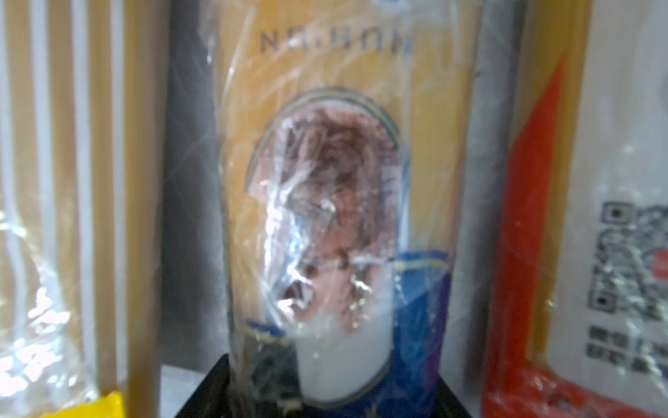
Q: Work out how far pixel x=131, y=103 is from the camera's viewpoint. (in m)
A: 0.061 m, roughly.
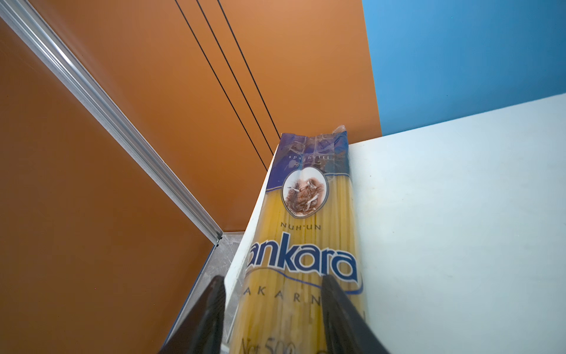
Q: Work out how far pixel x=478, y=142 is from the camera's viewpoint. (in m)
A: 0.163 m, roughly.
